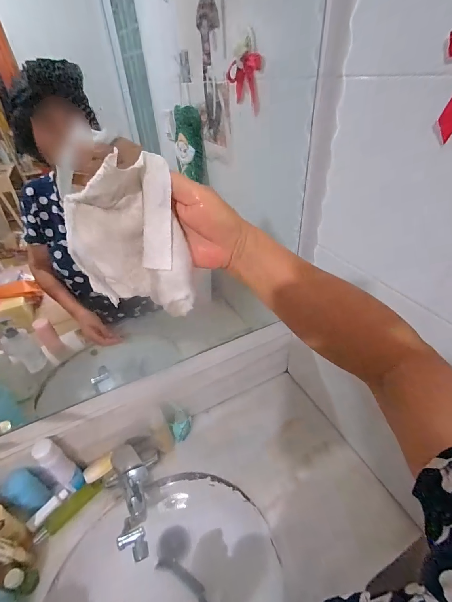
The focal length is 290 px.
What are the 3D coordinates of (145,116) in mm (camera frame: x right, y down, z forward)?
(-411, -948, 1475)

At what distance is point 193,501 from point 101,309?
659mm

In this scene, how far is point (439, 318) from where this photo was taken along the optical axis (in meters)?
0.381

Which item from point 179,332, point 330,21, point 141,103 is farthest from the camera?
point 141,103

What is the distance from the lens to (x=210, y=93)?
704 millimetres

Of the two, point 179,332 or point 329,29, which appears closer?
point 329,29

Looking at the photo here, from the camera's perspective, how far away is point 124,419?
683mm

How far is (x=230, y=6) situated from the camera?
552 millimetres

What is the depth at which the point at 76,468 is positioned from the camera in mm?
595

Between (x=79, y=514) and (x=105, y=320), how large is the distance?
579 millimetres

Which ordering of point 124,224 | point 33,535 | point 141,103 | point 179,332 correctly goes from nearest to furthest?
point 124,224 < point 33,535 < point 179,332 < point 141,103

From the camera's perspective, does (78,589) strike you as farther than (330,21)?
Yes

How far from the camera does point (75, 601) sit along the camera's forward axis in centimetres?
53.8

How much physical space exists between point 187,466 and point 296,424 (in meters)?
0.278

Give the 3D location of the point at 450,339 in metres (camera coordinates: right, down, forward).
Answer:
(0.294, 0.051, 0.377)

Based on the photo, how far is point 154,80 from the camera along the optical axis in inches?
40.52

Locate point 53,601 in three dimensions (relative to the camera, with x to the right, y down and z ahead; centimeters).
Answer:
(-30.9, 53.8, 51.5)

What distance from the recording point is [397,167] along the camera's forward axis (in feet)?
1.211

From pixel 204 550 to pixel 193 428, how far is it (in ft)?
0.841

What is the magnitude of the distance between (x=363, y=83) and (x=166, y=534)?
939mm

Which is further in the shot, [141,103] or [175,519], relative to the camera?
[141,103]

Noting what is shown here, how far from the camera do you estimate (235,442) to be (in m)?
0.715

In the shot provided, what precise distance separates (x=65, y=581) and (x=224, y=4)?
45.28 inches
